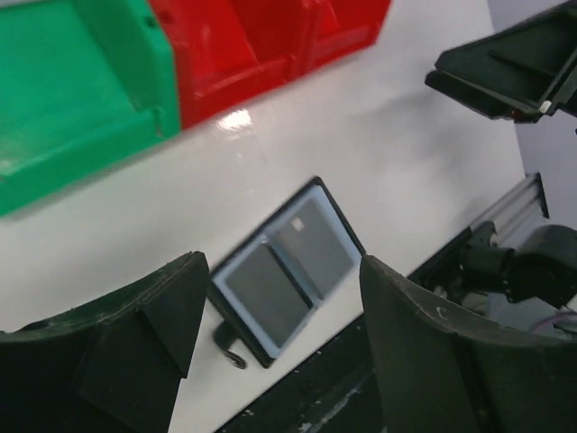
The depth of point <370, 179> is 39.9 cm.
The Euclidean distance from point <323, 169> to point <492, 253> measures 26.7 cm.
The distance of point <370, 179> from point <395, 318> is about 32.0 cm.
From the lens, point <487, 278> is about 45.1 cm away.
